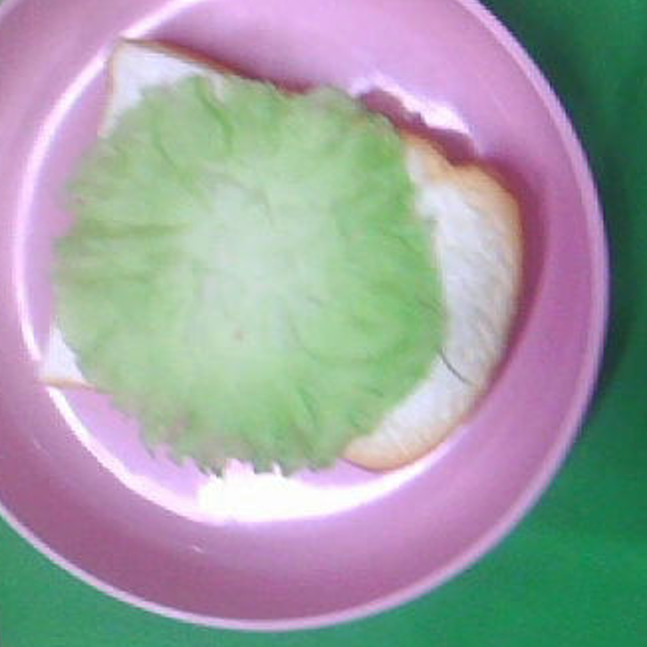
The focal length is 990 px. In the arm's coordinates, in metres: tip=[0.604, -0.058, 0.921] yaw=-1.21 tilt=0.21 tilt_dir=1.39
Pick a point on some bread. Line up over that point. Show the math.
Bread: at (467, 209)
Spot straight below the gripper: (441, 301)
Error right in the image ≈ 0.006 m
Error up in the image ≈ 0.024 m
Image right, in the arm's axes = (cos(yaw), sin(yaw)) = (cos(-1.21), sin(-1.21)) = (0.353, -0.936)
Image up, in the arm's axes = (-sin(yaw), cos(yaw)) = (0.936, 0.353)
Move = error right · image right + error up · image up = 0.006 · (0.353, -0.936) + 0.024 · (0.936, 0.353) = (0.025, 0.003) m
Goal = tip + move = (0.604, -0.058) + (0.025, 0.003) = (0.629, -0.055) m
Distance to move = √(0.025² + 0.003²) = 0.025 m
Lined up before the move (within 0.02 m)? 0.025 ≥ 0.02, so no
